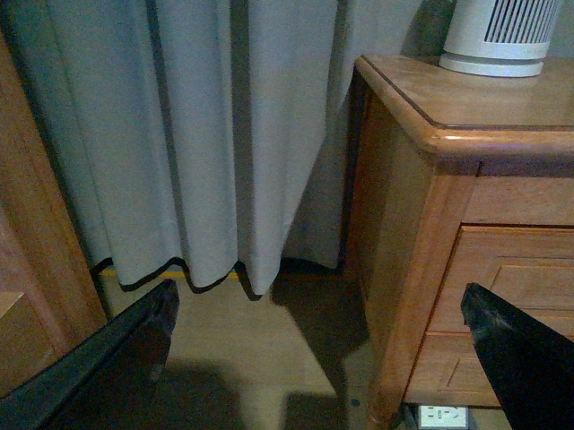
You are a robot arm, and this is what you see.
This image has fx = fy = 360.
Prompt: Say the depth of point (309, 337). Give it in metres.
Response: 0.726 metres

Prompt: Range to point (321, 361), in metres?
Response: 0.680 metres

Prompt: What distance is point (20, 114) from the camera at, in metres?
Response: 0.407 metres

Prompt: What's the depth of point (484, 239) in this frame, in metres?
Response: 0.342 metres

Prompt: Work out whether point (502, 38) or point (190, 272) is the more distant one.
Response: point (190, 272)

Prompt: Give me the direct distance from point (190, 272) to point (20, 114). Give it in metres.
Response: 0.472 metres

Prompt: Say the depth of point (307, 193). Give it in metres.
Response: 0.757 metres

